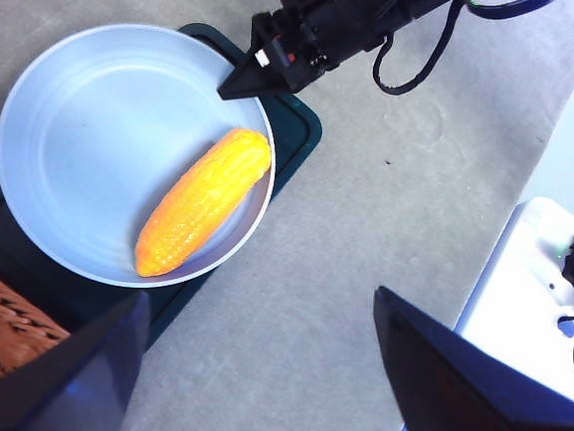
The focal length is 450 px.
Toward the corn, the wicker basket seen at 4,331 must move in the image in this vertical direction: up.
The wicker basket seen at 4,331 sits, compared with the corn, to the left in the photo.
